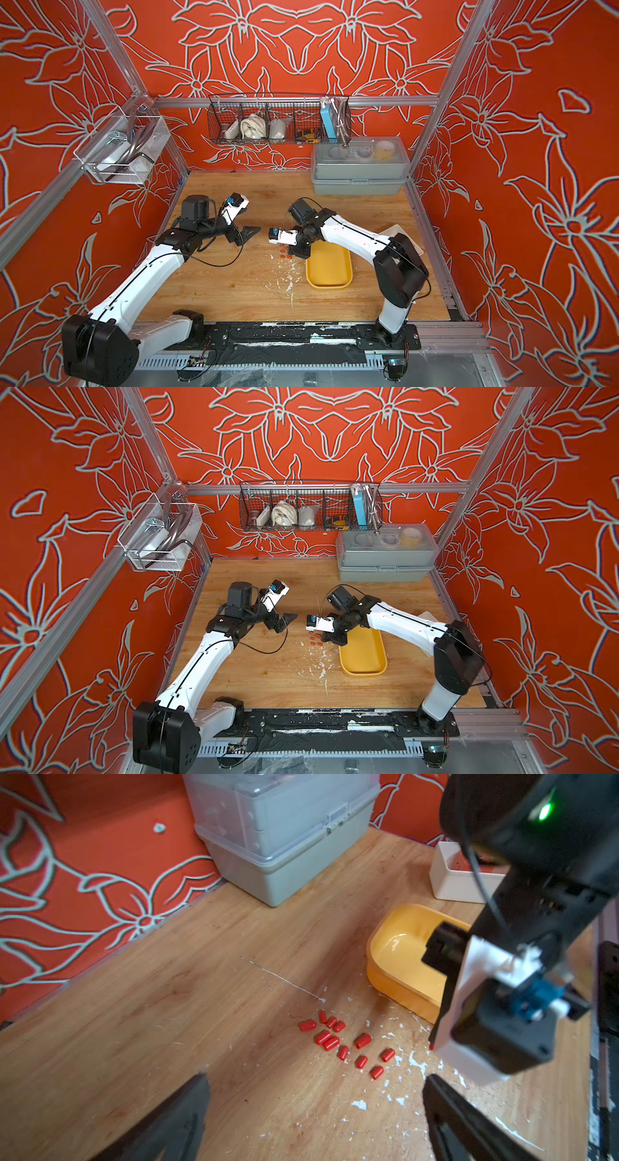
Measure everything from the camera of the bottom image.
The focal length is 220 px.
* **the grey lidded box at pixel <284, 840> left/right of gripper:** left
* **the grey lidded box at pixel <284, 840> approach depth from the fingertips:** 37.1 centimeters
